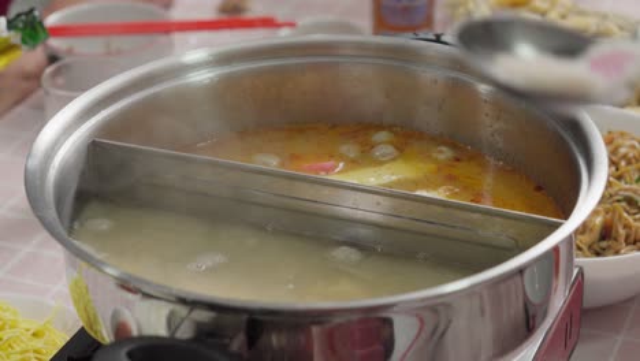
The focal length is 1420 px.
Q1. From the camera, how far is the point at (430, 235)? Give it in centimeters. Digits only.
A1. 83.2

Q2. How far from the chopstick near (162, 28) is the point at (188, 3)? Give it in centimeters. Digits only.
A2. 26.0

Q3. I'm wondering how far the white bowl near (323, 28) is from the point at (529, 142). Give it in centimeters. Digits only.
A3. 39.5

